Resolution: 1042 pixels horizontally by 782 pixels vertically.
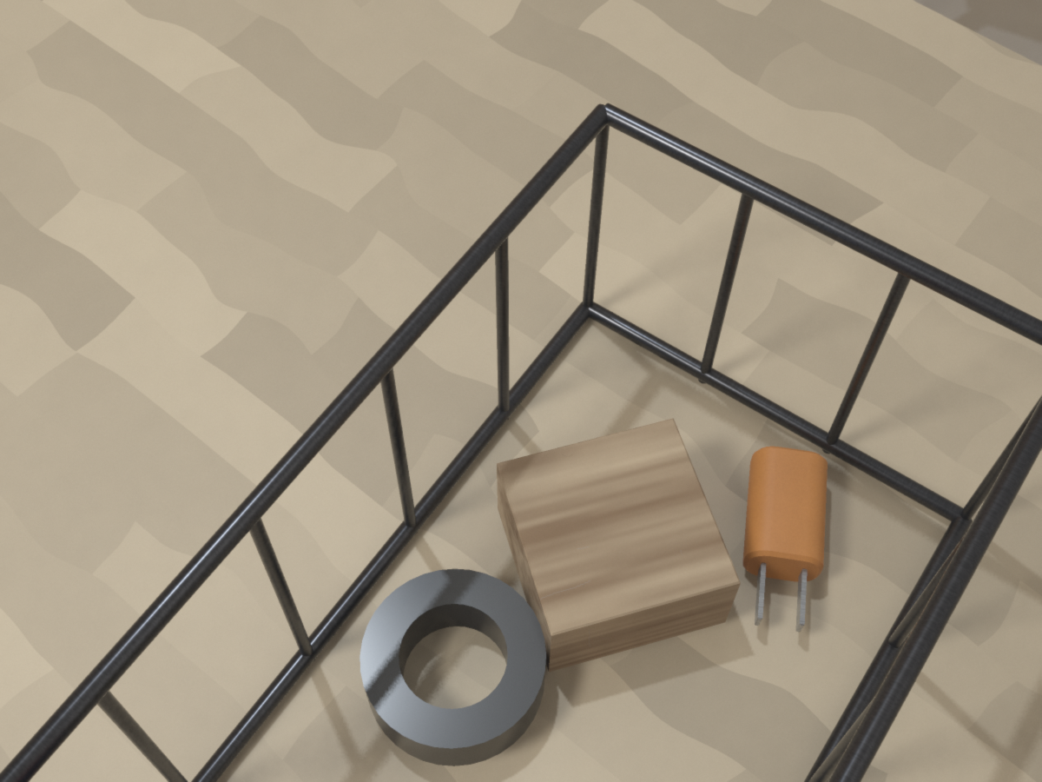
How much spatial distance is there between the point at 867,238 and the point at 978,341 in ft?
0.434

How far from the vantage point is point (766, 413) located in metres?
0.432

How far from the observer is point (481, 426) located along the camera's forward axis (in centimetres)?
42.8

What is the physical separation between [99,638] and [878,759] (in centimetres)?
24.0

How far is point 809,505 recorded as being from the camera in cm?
39.9

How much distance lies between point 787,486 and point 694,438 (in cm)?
4.2

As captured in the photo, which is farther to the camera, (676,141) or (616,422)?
(616,422)

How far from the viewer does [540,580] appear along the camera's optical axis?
370mm

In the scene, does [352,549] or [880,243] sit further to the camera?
[352,549]

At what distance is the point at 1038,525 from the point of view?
0.416 meters

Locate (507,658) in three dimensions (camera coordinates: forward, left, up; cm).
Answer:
(37.2, 0.4, -7.8)

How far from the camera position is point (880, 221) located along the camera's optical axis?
1.580 feet

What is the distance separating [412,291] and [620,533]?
0.135 metres

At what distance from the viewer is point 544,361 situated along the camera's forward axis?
0.440 meters

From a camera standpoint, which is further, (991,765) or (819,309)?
(819,309)

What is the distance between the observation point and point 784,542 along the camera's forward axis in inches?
15.45

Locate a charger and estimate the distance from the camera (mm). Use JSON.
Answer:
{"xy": [785, 520], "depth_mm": 396}

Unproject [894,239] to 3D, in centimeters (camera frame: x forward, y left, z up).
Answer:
(47.7, -14.0, 5.7)
